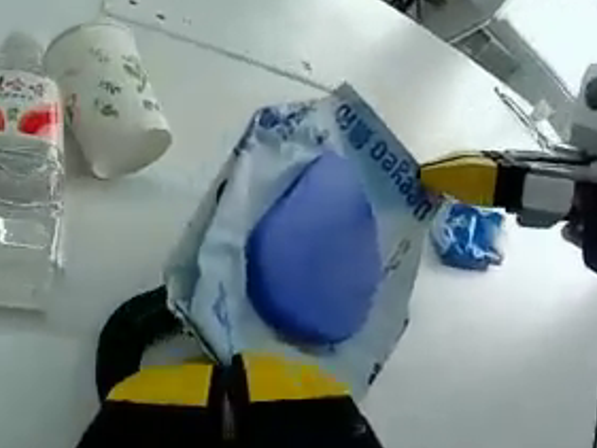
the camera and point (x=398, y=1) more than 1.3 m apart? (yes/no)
yes
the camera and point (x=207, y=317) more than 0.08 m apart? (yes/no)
yes
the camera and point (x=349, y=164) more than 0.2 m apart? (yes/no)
yes
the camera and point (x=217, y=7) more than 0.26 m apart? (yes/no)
yes
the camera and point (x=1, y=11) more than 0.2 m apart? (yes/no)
yes
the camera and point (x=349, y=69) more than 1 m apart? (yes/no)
no
